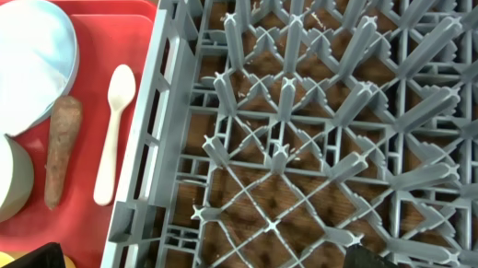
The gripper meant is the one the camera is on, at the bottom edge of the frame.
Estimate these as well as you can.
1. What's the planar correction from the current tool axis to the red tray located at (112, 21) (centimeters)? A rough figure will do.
12cm to the left / 6cm up.
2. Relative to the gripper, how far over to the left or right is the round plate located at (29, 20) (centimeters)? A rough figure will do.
23cm to the left.
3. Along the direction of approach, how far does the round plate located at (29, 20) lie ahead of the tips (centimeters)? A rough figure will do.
35cm.
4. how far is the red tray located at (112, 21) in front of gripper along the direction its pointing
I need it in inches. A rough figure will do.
13in.
